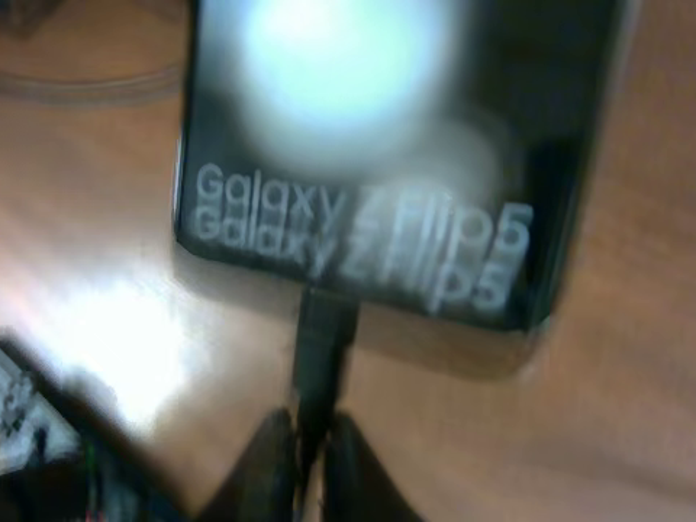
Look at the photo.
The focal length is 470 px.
The real-world distance between the point at (653,448) and the point at (382,413) is approximately 15.6 cm.
Seen from the camera, the point at (177,263) lies at a depth of 40.7 cm.
Looking through the camera, the point at (99,187) is about 45.5 cm away.
The depth of the point at (667,429) is 27.3 cm.
